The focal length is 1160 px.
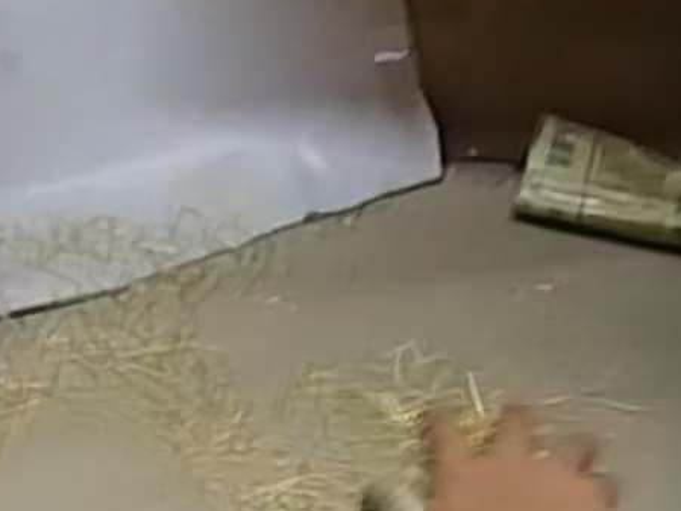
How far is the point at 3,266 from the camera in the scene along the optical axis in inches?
27.16

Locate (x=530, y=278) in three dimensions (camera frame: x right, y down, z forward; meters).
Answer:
(0.122, 0.015, 0.751)

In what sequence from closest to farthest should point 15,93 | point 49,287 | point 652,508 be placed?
point 652,508
point 49,287
point 15,93

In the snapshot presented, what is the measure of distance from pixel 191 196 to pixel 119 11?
0.424ft

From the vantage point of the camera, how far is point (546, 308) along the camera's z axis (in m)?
0.726

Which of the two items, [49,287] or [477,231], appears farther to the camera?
[477,231]

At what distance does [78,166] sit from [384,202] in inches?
8.13

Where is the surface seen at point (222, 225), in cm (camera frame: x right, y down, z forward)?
(-7.7, -1.9, 75.4)

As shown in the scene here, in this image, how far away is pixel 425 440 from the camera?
60.1 centimetres

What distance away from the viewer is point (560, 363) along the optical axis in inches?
26.78

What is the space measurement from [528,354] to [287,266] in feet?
0.525

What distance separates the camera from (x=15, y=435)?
582 millimetres

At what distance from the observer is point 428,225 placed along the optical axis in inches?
31.11

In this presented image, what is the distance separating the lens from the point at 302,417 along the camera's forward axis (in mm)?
614

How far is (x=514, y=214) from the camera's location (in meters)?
0.802

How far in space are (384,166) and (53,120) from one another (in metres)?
0.225

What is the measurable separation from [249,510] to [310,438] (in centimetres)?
5.9

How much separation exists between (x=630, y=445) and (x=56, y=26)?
44.1 cm

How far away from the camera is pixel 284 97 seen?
31.86 inches

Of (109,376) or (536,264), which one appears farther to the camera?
(536,264)

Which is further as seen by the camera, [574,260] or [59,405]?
[574,260]

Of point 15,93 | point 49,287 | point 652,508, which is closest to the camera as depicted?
point 652,508

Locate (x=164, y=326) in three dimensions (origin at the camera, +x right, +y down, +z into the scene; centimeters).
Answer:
(-10.2, 4.1, 67.0)
